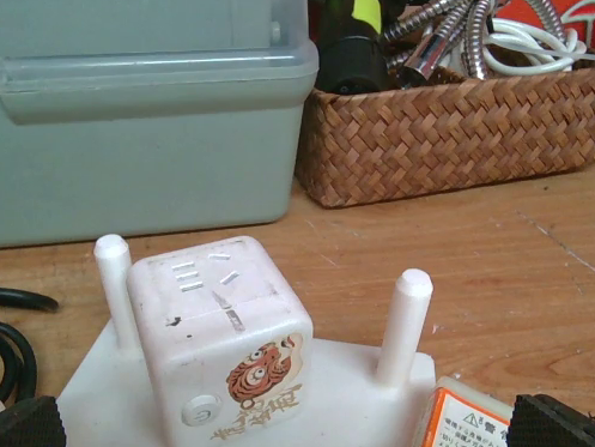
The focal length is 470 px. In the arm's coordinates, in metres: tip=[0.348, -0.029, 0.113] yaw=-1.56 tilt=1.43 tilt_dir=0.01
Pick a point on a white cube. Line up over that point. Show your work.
White cube: pixel (219, 338)
Spot straight below the gripper: below the picture
Gap right in the picture ~ -0.020 m
Gap up in the picture ~ 0.048 m
Picture right, in the arm's axes = (cos(yaw), sin(yaw)) = (cos(-1.56), sin(-1.56)) = (0.011, -1.000)
Picture up, in the arm's axes = (-sin(yaw), cos(yaw)) = (1.000, 0.011)
Move = gap right * picture right + gap up * picture up = -0.020 * (0.011, -1.000) + 0.048 * (1.000, 0.011) = (0.048, 0.021) m
Goal = tip + move = (0.348, -0.029) + (0.048, 0.021) = (0.396, -0.008) m
Distance to move = sqrt(0.048**2 + 0.021**2) = 0.052 m
Lined up before the move (within 0.02 m)? 0.052 >= 0.02, so no
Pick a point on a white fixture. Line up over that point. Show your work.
White fixture: pixel (345, 428)
Spot straight below the gripper: below the picture
Gap right in the picture ~ 0.024 m
Gap up in the picture ~ 0.056 m
Picture right, in the arm's axes = (cos(yaw), sin(yaw)) = (cos(-1.56), sin(-1.56)) = (0.011, -1.000)
Picture up, in the arm's axes = (-sin(yaw), cos(yaw)) = (1.000, 0.011)
Move = gap right * picture right + gap up * picture up = 0.024 * (0.011, -1.000) + 0.056 * (1.000, 0.011) = (0.056, -0.023) m
Goal = tip + move = (0.348, -0.029) + (0.056, -0.023) = (0.404, -0.052) m
Distance to move = sqrt(0.056**2 + (-0.023)**2) = 0.061 m
Lined up before the move (within 0.02 m)? 0.061 >= 0.02, so no
